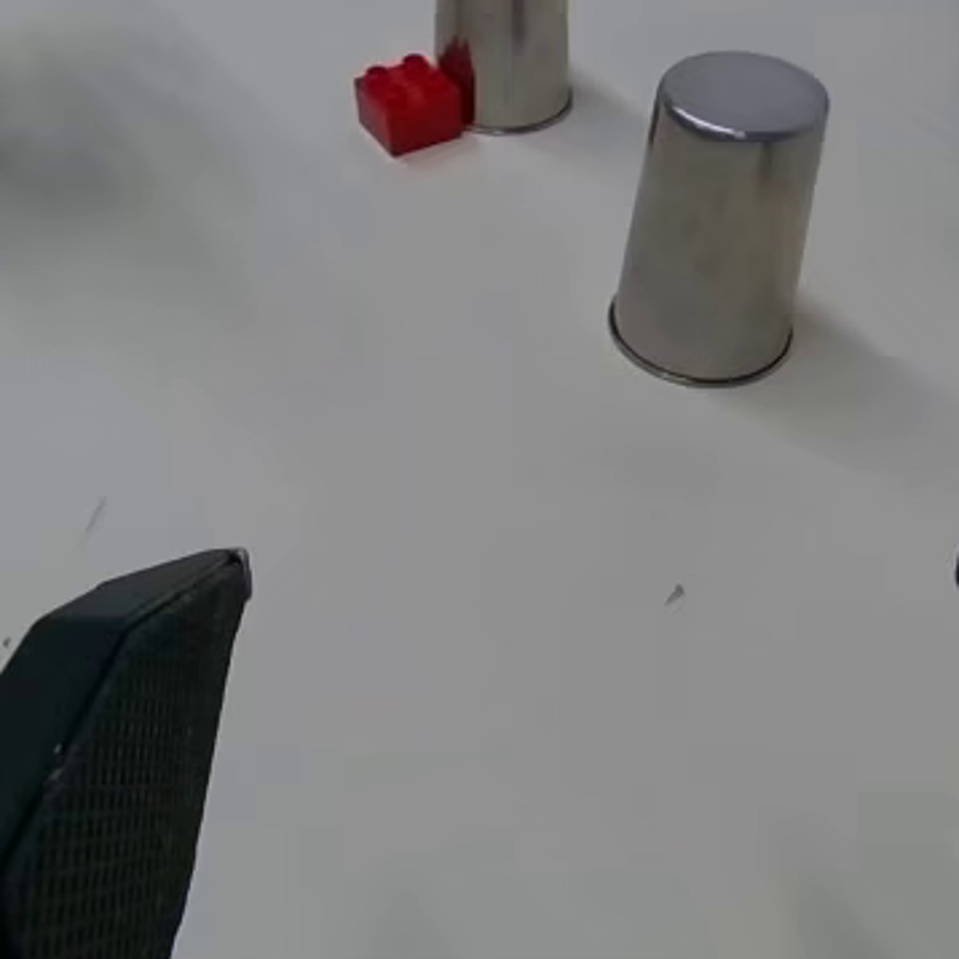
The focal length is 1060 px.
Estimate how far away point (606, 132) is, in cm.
40.4
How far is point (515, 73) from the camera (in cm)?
39.2
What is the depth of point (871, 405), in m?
0.31
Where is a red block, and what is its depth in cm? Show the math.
Location: (411, 108)
Edges: (360, 119), (457, 89)
Size in pixels = √((457 − 360)² + (119 − 89)²) = 102 px
Actual size ≈ 3.9 cm
Depth = focal length × actual size ÷ size in pixels = 1060 × 3.9 ÷ 102 = 40.5 cm
